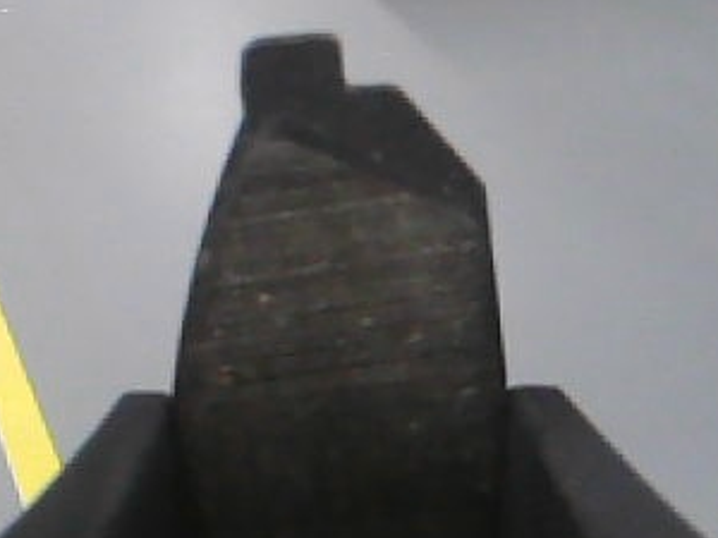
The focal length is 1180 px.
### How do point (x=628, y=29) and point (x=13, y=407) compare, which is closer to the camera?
point (x=13, y=407)

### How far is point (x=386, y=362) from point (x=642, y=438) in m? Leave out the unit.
1.48

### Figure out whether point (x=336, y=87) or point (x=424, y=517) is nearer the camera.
point (x=424, y=517)

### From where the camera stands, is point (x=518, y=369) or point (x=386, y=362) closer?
point (x=386, y=362)

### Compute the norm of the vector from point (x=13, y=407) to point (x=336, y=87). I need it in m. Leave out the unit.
1.45

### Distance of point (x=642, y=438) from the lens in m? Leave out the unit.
1.53

